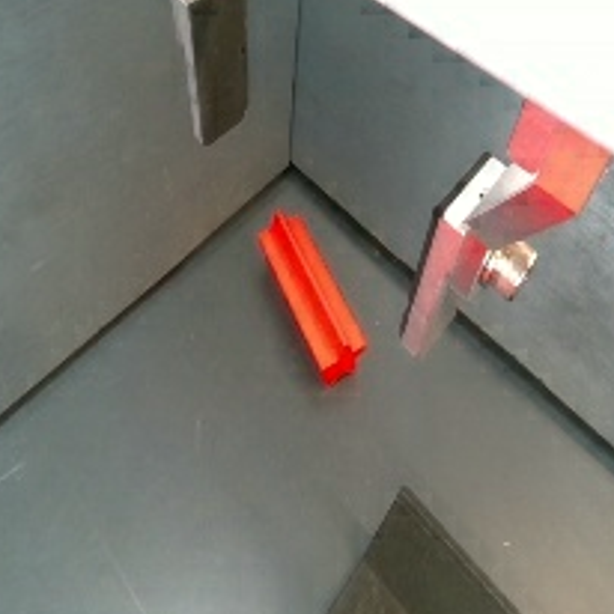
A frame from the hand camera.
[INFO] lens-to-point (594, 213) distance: 306 millimeters
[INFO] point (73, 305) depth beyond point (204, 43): 173 millimeters
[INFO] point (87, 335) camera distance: 319 millimeters
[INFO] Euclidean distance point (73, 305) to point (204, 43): 224 millimeters
